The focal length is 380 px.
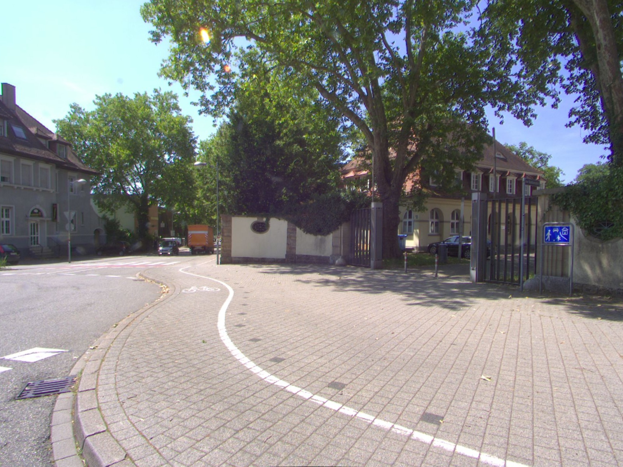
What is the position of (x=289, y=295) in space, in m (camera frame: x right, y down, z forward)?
(-0.56, 1.56, 9.98)

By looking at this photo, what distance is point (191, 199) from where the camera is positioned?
45551mm

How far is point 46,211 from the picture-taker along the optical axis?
33.9 metres

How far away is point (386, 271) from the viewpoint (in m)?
17.3

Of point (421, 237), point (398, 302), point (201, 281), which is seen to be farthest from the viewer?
point (421, 237)

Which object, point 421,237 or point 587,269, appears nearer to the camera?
point 587,269

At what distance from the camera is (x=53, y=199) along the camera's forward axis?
3475 cm

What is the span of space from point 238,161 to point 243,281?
427 inches

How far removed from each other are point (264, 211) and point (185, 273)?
8.88 metres

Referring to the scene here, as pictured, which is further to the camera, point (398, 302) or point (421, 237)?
point (421, 237)

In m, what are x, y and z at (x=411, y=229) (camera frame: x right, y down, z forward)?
(7.76, -0.26, 29.68)

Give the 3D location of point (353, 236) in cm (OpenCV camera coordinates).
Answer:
(213, 17, 1956)

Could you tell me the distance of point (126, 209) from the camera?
47.2m

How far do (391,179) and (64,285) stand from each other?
16.0m

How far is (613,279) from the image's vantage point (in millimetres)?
9618

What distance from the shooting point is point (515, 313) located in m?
7.58

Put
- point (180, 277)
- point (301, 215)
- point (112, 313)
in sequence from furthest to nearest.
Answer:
point (301, 215), point (180, 277), point (112, 313)

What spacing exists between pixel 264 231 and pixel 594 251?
16.3 metres

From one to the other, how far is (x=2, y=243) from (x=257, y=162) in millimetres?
18253

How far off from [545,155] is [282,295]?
47701 millimetres

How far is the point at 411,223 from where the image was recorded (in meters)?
29.6

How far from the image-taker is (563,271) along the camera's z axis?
10764 millimetres
